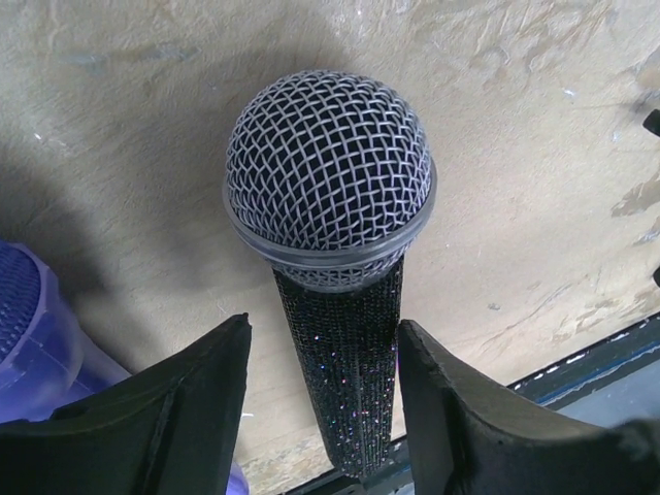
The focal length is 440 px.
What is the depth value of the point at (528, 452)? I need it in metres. 0.044 metres
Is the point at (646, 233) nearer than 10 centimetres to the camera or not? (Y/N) N
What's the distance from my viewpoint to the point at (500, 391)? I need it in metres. 0.085 metres
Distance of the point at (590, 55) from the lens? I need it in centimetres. 14.4 centimetres
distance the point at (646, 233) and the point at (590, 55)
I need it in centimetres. 15.8 centimetres
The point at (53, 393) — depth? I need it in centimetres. 11.1 centimetres
